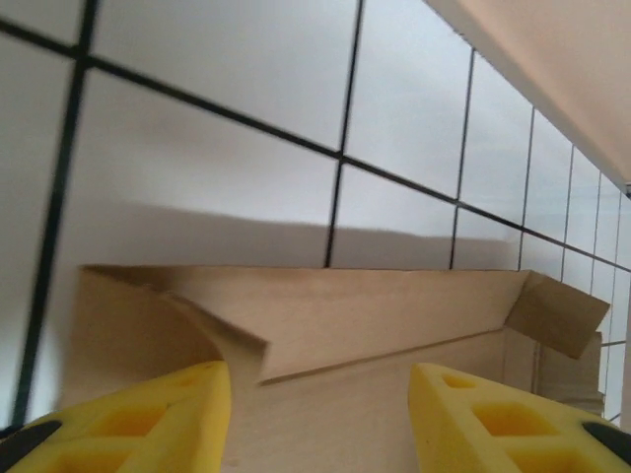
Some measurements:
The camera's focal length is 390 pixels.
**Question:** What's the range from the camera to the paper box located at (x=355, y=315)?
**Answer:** 17.4 cm

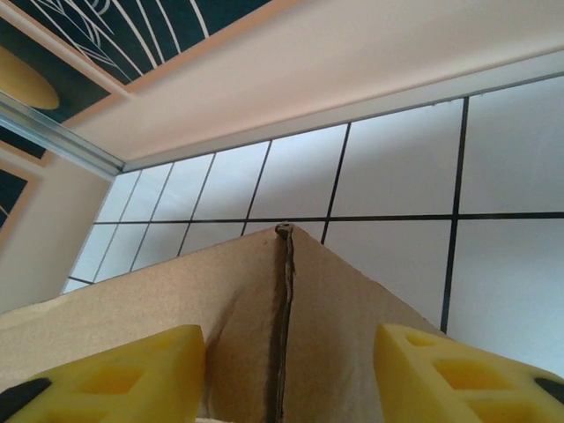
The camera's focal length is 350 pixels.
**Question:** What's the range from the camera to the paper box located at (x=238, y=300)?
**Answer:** 9.0 cm

